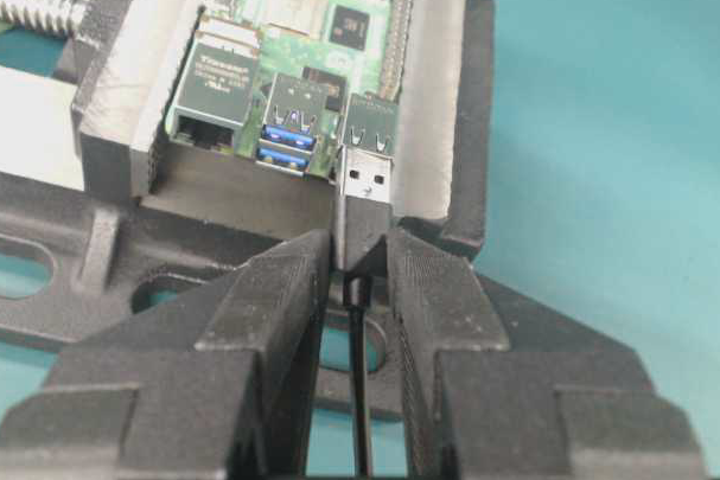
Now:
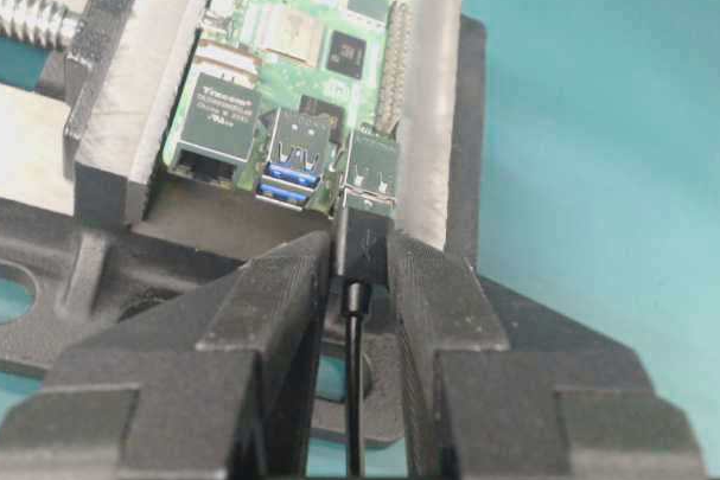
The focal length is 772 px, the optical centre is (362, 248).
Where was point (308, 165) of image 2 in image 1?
[305, 126]
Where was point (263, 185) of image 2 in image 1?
[262, 150]
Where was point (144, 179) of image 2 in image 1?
[145, 147]
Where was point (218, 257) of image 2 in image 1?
[227, 229]
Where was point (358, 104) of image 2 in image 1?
[361, 75]
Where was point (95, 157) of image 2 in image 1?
[98, 127]
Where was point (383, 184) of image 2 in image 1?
[380, 144]
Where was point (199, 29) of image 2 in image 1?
[203, 7]
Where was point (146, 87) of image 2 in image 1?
[150, 62]
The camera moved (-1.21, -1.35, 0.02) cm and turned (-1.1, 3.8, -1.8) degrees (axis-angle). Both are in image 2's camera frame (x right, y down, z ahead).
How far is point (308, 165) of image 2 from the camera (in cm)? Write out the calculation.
Match in image 1: (305, 126)
Lens distortion: small
Corrected for the turn = (305, 126) rotated by (1.1, -3.8, 1.8) degrees = (257, 107)
Disparity in y = 107 − 165 = -58 px
Pixels from centre = 107 − 248 = -141 px
Depth = (focal length × move down − pixels from centre × move ahead) ÷ disparity = (772 × (-1.35) − (-141) × 0.02) ÷ (-58) = (-1042.2 − (-2.82)) ÷ (-58) = -1039.38 ÷ (-58) = 17.9 cm
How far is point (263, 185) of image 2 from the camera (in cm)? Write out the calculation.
Match in image 1: (262, 150)
Lens distortion: small
Corrected for the turn = (262, 150) rotated by (1.1, -3.8, 1.8) degrees = (212, 130)
Disparity in y = 130 − 185 = -55 px
Pixels from centre = 130 − 248 = -118 px
Depth = (focal length × move down − pixels from centre × move ahead) ÷ disparity = (772 × (-1.35) − (-118) × 0.02) ÷ (-55) = (-1042.2 − (-2.36)) ÷ (-55) = -1039.84 ÷ (-55) = 18.9 cm
